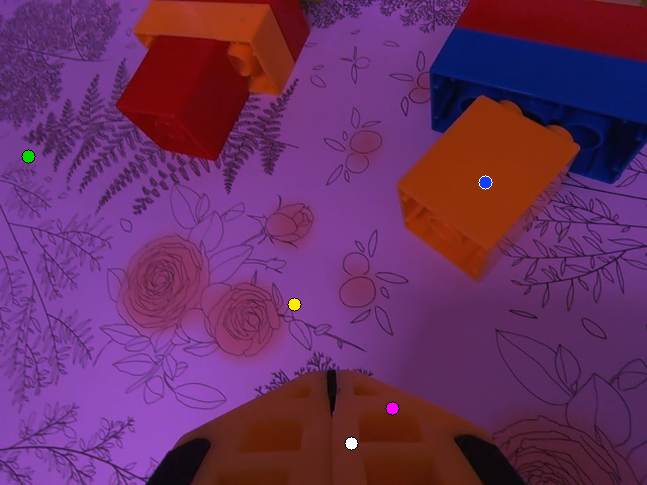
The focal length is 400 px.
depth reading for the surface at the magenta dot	7 centimeters
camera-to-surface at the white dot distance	6 centimeters
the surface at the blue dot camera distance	11 centimeters
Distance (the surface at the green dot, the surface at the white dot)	23 centimeters
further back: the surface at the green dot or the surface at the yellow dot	the surface at the green dot
